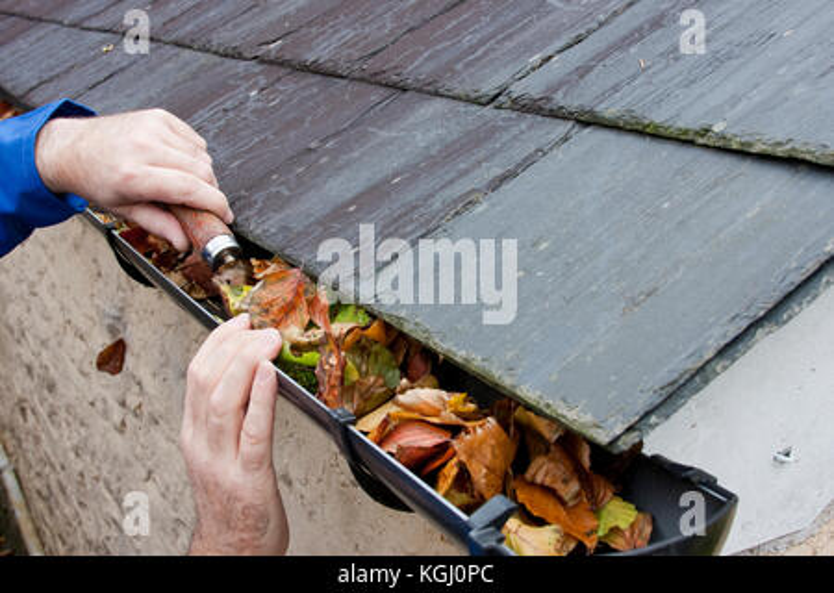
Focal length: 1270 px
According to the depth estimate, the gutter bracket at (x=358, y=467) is ninety-six centimetres from the camera.
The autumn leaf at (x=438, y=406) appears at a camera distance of ninety-three centimetres.
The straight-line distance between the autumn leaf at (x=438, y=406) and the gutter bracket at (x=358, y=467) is eight centimetres.
